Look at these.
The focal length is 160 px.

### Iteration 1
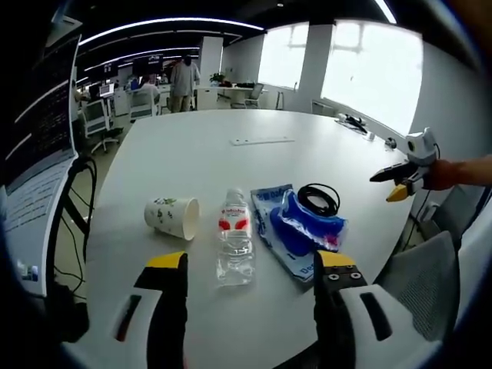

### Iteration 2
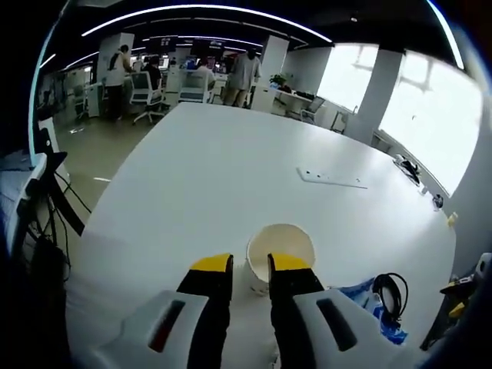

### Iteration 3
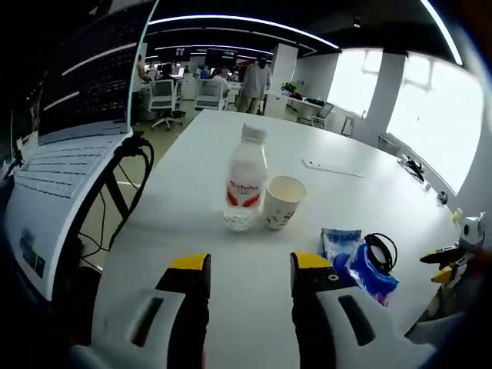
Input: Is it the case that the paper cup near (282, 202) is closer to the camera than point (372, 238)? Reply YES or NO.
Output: YES
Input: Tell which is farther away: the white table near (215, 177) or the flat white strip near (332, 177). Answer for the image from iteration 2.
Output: the flat white strip
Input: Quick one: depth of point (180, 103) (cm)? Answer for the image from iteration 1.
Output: about 233.5 cm
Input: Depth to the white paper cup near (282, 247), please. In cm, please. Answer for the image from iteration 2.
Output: about 16.4 cm
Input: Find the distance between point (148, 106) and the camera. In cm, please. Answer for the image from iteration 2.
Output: about 213.0 cm
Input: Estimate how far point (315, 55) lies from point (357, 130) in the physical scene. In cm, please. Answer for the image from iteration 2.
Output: about 418.5 cm
